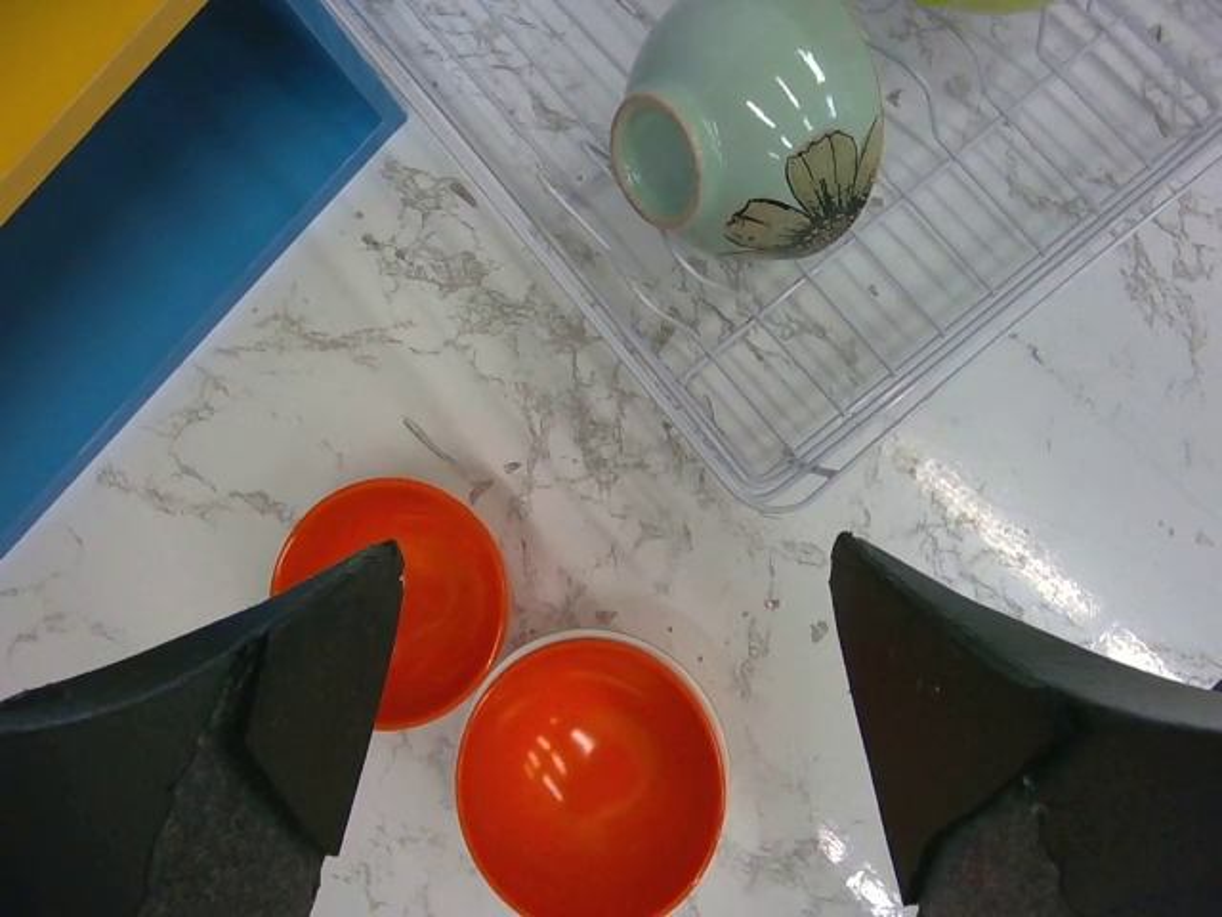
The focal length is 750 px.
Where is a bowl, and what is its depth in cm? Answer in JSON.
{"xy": [592, 753], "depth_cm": 32.8}
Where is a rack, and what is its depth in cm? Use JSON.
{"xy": [1051, 125], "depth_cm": 37.1}
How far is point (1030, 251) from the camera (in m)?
0.366
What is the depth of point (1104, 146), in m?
0.367
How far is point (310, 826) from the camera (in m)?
0.105
